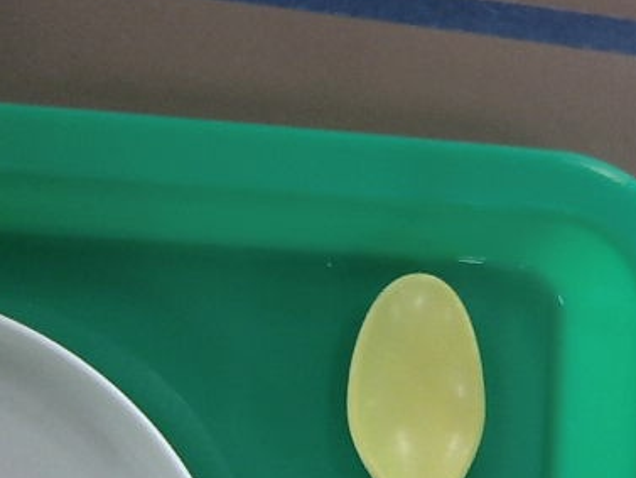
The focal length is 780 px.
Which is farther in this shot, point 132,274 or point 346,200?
point 132,274

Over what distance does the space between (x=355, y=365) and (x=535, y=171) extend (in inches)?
2.53

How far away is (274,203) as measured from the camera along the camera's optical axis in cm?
17.5

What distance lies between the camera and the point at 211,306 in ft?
0.643

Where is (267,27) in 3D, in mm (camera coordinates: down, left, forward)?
(-55, 13, 205)

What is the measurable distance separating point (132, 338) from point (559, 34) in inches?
5.34

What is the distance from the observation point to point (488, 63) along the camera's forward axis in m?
0.205

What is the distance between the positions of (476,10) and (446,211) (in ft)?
0.217

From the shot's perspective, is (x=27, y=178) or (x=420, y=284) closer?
(x=27, y=178)

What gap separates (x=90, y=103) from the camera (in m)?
0.203

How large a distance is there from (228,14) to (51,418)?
109 mm

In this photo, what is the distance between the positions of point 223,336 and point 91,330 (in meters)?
0.032

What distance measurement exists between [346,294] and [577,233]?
2.29 inches

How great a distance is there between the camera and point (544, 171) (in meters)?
0.168

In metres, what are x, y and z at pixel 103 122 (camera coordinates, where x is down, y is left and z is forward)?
(-0.025, 0.045, 0.168)

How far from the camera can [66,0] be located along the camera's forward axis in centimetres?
20.6

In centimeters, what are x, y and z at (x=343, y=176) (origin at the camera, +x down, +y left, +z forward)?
(-1.3, -0.5, 16.8)

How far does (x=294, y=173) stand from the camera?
169mm

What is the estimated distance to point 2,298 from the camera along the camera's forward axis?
196mm

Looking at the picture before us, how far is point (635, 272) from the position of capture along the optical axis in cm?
17.0

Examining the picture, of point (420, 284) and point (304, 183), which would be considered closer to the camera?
point (304, 183)
